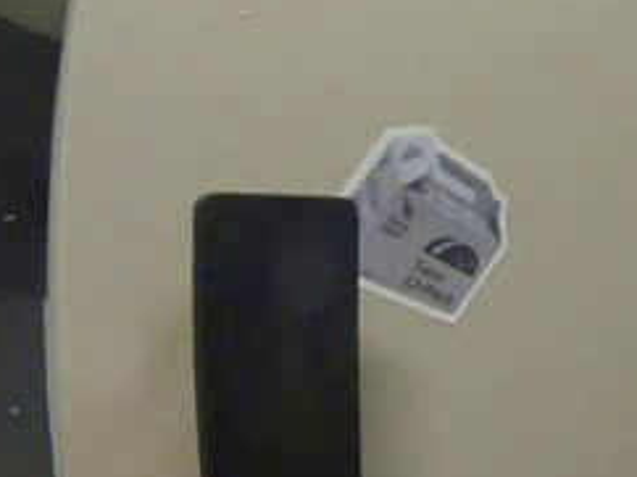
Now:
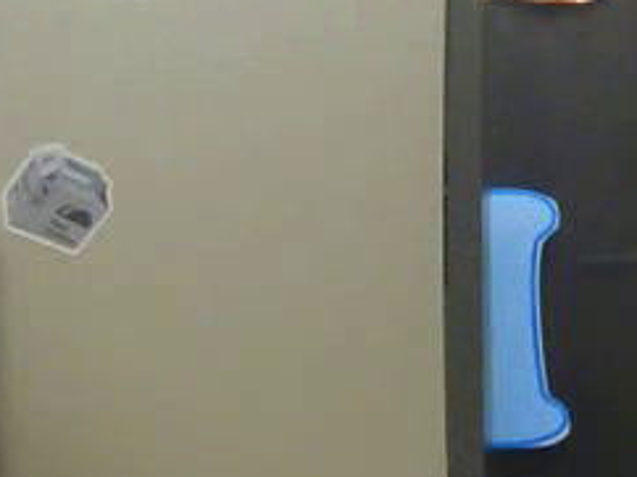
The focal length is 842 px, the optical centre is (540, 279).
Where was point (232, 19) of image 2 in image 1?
[574, 0]
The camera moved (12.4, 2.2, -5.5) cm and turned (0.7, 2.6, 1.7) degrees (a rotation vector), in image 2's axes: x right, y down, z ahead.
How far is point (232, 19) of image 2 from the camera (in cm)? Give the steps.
Match in image 1: (574, 0)
Lens distortion: too large to triangulate
Estimated depth ≈ 31.9 cm
